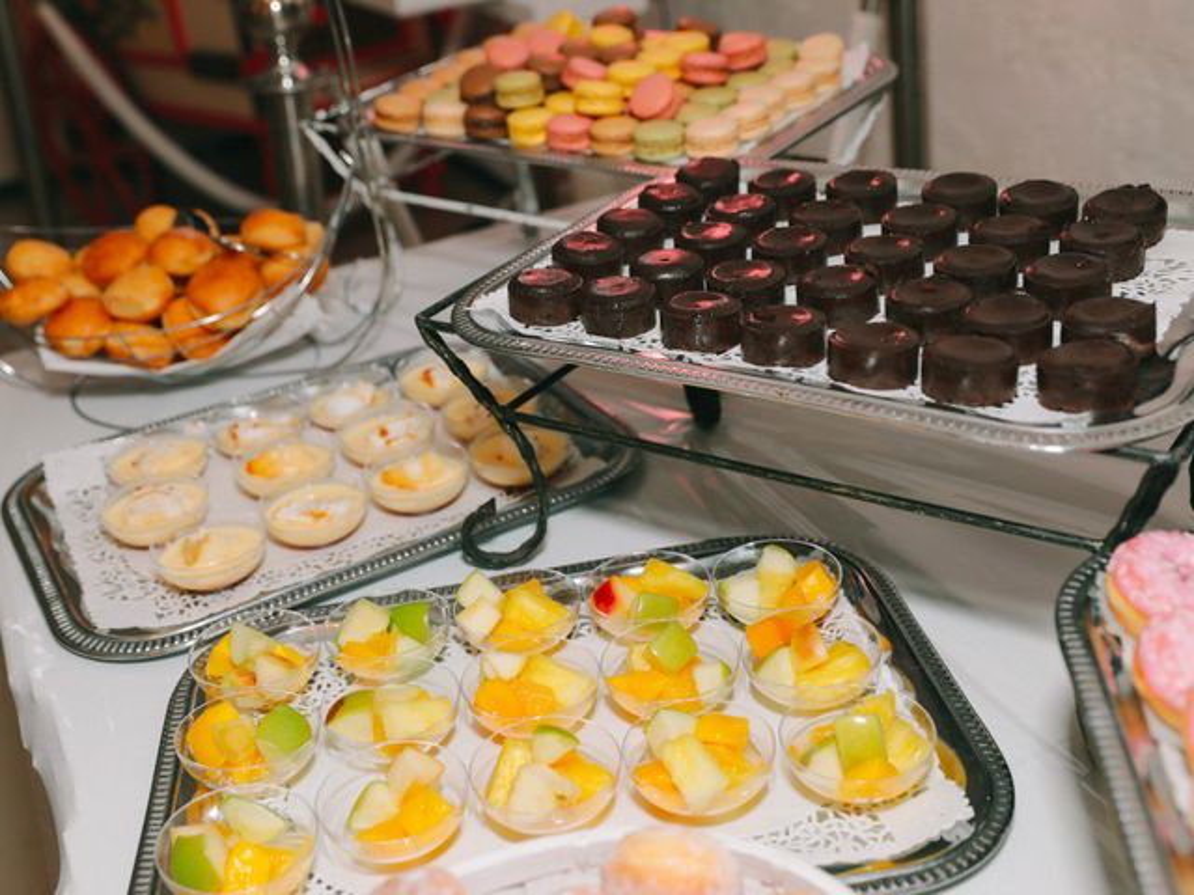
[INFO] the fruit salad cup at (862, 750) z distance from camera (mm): 1044
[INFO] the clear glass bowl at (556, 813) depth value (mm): 1040
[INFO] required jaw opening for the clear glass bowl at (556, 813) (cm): 7.3
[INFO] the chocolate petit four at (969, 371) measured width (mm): 47
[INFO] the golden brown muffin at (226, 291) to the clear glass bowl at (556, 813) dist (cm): 64.0
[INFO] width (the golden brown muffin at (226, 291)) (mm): 59
